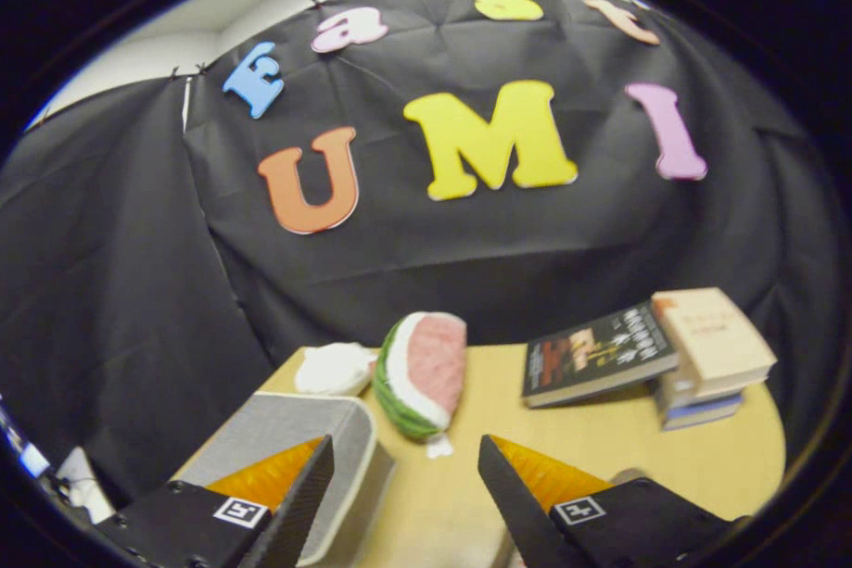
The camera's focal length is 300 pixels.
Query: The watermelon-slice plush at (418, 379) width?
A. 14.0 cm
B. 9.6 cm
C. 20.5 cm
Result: A
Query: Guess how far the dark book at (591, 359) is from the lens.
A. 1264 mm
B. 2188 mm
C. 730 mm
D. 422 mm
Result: D
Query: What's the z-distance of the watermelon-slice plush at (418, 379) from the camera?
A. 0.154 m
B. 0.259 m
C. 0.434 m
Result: C
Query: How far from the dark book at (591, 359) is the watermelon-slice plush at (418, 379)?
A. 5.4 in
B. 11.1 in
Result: B
